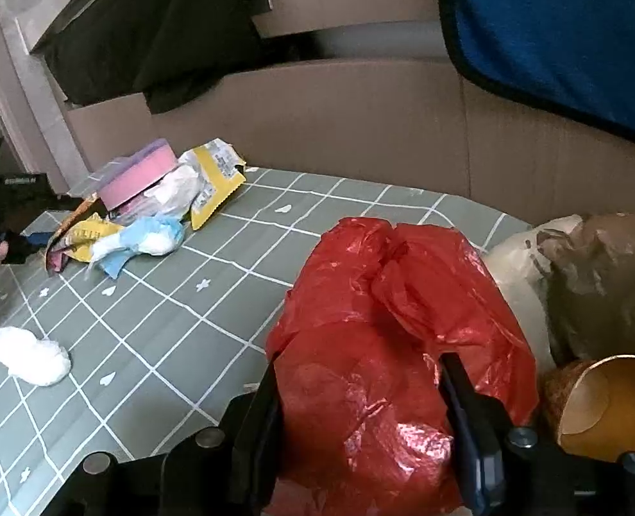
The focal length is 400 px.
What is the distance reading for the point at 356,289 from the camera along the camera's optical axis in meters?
0.118

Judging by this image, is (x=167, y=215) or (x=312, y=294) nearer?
(x=312, y=294)

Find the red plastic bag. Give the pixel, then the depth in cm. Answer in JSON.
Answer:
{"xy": [399, 371], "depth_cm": 9.3}

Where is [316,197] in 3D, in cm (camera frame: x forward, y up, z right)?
(33.2, 5.1, -0.1)

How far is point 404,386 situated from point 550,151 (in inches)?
8.05

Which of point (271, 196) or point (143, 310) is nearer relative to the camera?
point (143, 310)

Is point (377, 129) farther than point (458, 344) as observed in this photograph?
Yes

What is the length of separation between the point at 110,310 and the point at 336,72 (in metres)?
0.260

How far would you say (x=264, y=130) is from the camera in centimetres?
37.8

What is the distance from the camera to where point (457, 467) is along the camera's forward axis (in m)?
0.079

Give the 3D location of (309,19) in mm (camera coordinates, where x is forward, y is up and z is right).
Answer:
(264, 182, -11)

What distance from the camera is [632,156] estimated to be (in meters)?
0.177

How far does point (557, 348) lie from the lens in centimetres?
20.8

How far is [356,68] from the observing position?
270mm

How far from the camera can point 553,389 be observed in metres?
0.157

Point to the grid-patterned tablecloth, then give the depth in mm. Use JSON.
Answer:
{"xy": [163, 338], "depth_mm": 250}

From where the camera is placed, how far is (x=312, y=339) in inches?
4.09

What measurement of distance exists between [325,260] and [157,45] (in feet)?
1.235

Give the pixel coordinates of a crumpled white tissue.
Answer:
(31, 355)

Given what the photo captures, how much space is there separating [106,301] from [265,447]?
0.916 ft
